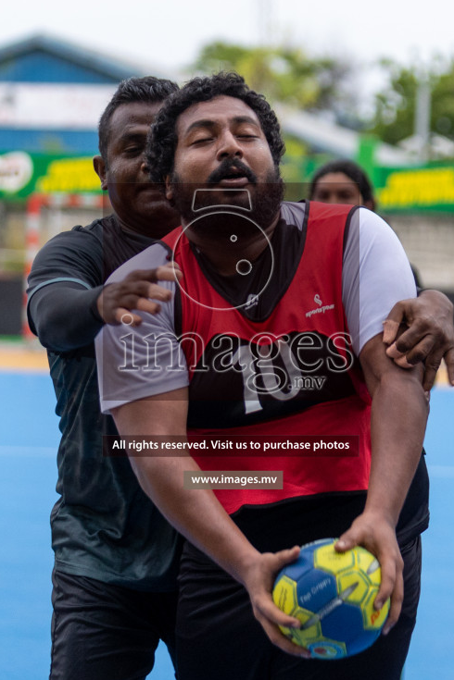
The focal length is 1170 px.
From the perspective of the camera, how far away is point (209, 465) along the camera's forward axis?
241 centimetres

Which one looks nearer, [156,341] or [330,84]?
[156,341]

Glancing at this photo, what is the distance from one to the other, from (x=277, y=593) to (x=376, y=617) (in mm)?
187

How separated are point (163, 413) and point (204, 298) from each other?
0.25 metres

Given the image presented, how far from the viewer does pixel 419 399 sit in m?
2.27

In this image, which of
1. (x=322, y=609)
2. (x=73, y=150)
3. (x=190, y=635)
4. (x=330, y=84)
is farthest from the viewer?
(x=330, y=84)

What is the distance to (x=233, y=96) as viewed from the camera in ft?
8.20

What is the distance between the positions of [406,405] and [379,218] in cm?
47

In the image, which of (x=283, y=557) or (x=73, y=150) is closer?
(x=283, y=557)

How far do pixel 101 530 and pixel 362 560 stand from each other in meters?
0.92

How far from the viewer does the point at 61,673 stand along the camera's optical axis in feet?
9.02

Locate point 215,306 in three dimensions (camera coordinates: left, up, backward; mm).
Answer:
(24, 68, -2369)

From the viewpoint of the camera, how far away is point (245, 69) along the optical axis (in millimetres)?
32628

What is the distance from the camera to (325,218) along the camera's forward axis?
2.48 m

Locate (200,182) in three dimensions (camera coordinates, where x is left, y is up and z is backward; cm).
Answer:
(5, 32, -238)

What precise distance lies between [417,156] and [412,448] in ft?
124

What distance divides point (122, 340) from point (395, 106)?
159 feet

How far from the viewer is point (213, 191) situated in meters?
2.37

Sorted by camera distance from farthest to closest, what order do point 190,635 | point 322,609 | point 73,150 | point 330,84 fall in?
point 330,84 > point 73,150 > point 190,635 > point 322,609

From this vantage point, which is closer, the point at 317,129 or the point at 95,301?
the point at 95,301

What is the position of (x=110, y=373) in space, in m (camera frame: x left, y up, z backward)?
(0.24, -0.07, -2.38)

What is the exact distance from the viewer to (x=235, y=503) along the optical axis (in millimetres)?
2427

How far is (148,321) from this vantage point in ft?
7.68
